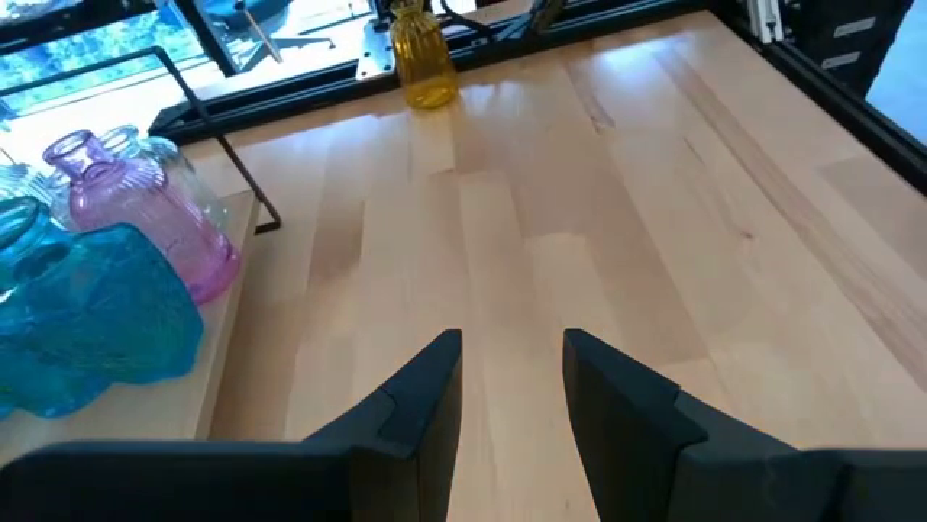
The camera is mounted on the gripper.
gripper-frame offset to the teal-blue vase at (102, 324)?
It's 210 millimetres to the left, 61 millimetres down and 130 millimetres forward.
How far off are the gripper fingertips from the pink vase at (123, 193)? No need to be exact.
That's about 296 millimetres.
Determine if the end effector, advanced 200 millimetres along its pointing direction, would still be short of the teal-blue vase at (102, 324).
No.
